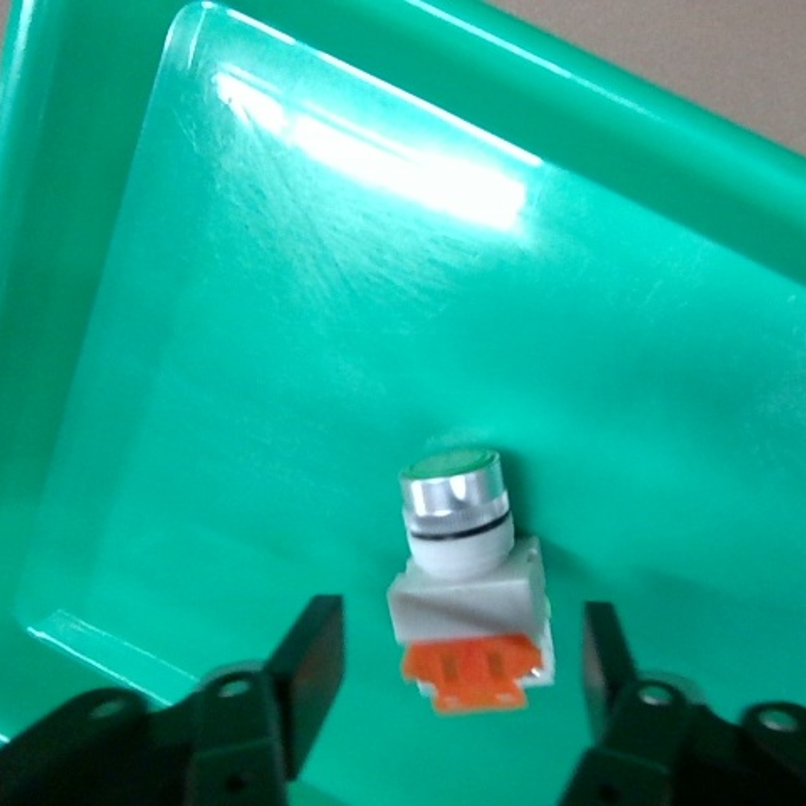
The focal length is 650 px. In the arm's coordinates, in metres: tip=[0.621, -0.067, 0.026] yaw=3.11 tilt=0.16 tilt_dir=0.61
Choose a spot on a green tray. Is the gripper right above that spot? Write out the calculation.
Green tray: pixel (298, 247)
Spot straight below the gripper: (461, 655)
Error right in the picture ≈ -0.047 m
Error up in the picture ≈ 0.103 m
Picture right, in the arm's axes = (cos(yaw), sin(yaw)) = (cos(3.11), sin(3.11)) = (-1.000, 0.032)
Picture up, in the arm's axes = (-sin(yaw), cos(yaw)) = (-0.032, -1.000)
Move = error right × picture right + error up × picture up = -0.047 × (-1.000, 0.032) + 0.103 × (-0.032, -1.000) = (0.044, -0.105) m
Goal = tip + move = (0.621, -0.067) + (0.044, -0.105) = (0.665, -0.172) m
Distance to move = √(0.044² + (-0.105)²) = 0.114 m
Lined up (within 0.02 m)? 0.114 ≥ 0.02, so no
